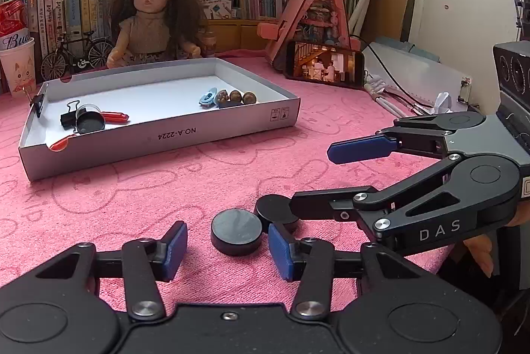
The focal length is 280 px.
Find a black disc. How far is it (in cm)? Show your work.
Pixel: (234, 228)
Endpoints: (210, 232), (261, 232)
Size in the image = 261 − 210 = 51 px
Real size ≈ 3.1 cm
Depth = focal length × real size ÷ size in the image = 280 × 3.1 ÷ 51 = 17.0 cm
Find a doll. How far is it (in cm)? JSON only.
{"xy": [155, 6], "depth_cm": 44.7}
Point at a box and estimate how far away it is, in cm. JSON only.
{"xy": [159, 96], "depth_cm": 38.5}
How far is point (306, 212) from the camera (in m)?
0.162
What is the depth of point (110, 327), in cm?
4.9
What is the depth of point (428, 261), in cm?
15.9
